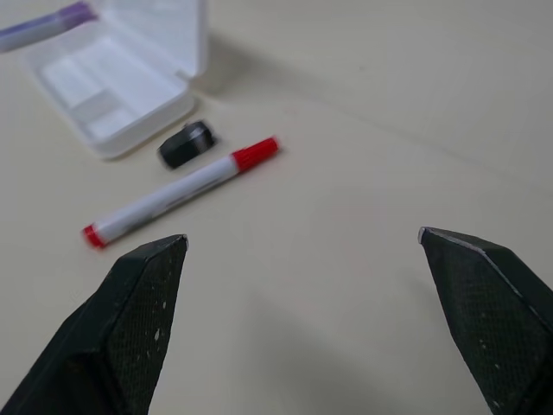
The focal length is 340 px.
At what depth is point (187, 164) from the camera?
264 mm

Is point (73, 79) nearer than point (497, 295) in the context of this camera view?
No

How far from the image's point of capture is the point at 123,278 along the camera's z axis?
69mm

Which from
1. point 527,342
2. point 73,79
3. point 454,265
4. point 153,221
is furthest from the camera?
point 73,79

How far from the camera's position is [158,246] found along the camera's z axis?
8.6 cm

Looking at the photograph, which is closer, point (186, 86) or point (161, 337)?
point (161, 337)

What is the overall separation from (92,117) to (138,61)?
75 millimetres

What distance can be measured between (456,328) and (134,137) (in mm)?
267

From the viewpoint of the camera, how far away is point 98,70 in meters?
0.34

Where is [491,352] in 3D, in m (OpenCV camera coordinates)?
(0.046, 0.030, 0.070)

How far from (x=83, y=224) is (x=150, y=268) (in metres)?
0.20

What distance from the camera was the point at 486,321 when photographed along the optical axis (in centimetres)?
7.1

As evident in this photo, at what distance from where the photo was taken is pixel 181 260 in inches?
3.94

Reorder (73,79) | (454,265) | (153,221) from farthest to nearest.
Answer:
(73,79) → (153,221) → (454,265)

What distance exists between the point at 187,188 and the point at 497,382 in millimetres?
205

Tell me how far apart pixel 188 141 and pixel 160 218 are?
0.196ft

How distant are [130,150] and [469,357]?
273mm

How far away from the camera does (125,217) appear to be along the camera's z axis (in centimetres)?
22.9

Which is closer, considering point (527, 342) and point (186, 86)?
point (527, 342)

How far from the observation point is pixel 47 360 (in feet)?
0.18

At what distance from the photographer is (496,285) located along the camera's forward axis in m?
0.07

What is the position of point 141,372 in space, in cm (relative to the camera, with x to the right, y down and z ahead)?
(-2.6, 3.3, 6.8)

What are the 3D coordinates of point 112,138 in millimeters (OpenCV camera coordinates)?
(-128, -56, 273)
